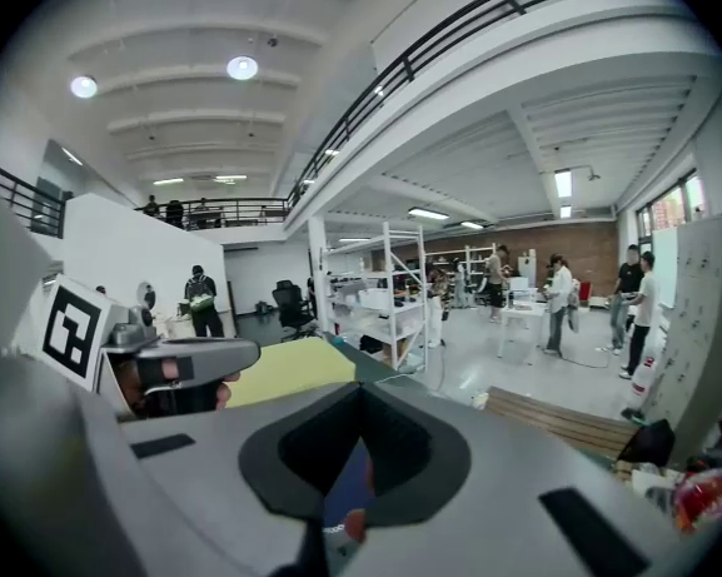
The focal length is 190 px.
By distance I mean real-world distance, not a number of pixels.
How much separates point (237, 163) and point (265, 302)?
6.12 meters

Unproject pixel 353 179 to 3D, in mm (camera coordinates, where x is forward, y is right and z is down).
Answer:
(2277, -102, -1425)

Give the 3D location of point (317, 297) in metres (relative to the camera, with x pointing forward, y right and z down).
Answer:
(3.919, -0.923, 0.183)

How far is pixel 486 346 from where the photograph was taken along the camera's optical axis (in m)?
2.96

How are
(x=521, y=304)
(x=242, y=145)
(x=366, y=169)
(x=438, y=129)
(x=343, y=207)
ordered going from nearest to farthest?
(x=438, y=129)
(x=366, y=169)
(x=521, y=304)
(x=343, y=207)
(x=242, y=145)

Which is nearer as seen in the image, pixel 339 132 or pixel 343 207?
pixel 339 132

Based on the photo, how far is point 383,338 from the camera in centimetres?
234.2

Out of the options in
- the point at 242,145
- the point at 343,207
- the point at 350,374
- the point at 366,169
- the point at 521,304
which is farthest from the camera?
the point at 242,145

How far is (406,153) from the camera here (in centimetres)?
170.0

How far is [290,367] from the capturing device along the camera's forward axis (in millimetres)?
1033

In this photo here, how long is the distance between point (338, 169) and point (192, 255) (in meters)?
3.49

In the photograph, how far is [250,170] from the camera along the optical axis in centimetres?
681.4

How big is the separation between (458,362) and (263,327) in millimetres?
4660

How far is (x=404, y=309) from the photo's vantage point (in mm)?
2230

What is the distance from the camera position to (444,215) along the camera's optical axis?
3.90 metres

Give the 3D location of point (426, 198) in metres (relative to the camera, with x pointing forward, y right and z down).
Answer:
(3.224, 1.207, -1.686)

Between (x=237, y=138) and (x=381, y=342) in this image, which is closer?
(x=381, y=342)

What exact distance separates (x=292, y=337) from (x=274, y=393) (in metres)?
2.94

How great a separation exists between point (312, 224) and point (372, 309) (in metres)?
2.38

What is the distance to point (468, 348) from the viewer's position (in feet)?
9.78

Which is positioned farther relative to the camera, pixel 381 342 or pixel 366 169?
pixel 381 342

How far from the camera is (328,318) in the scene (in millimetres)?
3917

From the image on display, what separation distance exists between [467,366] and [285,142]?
758.5cm
